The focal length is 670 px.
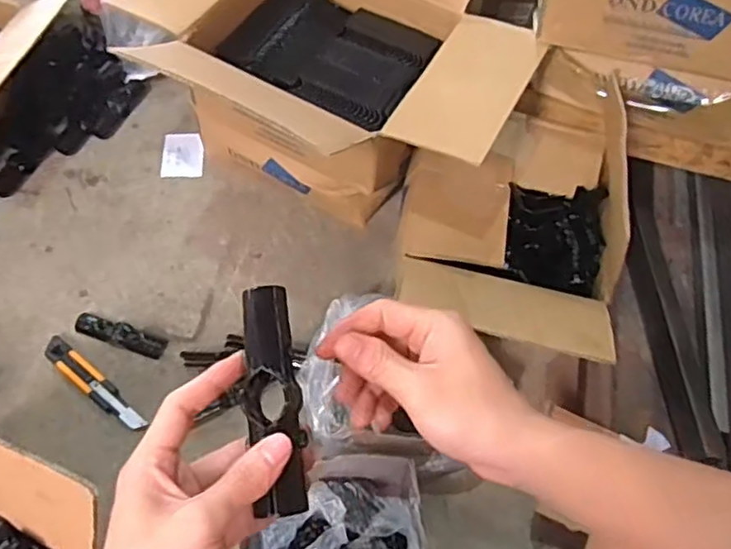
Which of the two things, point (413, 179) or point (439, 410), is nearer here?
point (439, 410)

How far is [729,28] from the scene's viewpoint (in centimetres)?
79.5

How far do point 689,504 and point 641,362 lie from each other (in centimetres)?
64.8

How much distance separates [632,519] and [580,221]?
0.623 metres

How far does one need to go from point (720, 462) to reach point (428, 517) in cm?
38.9

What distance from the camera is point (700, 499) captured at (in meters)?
0.359

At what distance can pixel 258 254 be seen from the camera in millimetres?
1038

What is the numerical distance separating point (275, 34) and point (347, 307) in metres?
0.463

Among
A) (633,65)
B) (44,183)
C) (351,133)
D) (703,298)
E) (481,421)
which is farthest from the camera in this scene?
(44,183)

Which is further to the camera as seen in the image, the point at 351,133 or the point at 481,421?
the point at 351,133

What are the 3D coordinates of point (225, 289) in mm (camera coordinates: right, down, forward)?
(-208, 23, 995)

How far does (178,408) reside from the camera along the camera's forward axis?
38.4 centimetres

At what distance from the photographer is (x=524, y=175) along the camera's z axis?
97.4 cm

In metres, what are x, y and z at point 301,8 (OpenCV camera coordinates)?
(-0.099, -0.416, 1.046)

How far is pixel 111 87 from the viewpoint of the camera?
116.3 centimetres

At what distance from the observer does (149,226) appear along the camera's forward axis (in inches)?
41.40

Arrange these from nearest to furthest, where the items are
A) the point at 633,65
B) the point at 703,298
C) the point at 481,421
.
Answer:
the point at 481,421
the point at 633,65
the point at 703,298

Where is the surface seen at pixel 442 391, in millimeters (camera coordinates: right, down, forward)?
(44, 66, 375)

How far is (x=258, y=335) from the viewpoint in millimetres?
391

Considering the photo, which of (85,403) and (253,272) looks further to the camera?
(253,272)

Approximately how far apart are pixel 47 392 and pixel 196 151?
1.482 ft

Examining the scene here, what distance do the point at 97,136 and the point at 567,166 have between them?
30.56 inches

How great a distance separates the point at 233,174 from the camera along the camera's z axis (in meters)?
1.123
